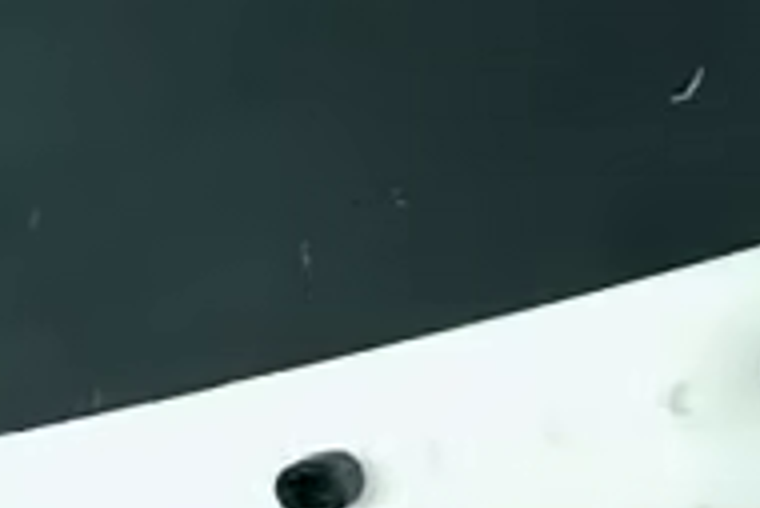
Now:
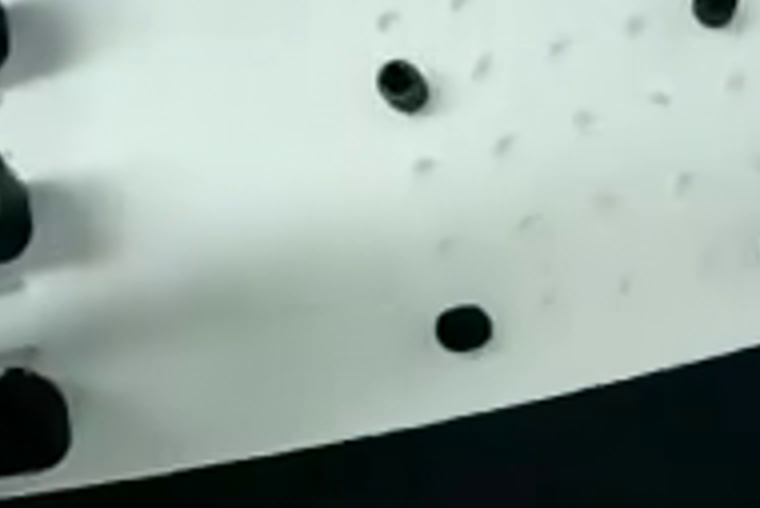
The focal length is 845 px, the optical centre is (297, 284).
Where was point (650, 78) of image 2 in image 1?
out of view
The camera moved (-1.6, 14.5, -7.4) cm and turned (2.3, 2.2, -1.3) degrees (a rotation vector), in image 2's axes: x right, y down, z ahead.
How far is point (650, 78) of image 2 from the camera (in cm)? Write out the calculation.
Same point in image 1: out of view, so can't triangulate
Depth ~ 18.5 cm
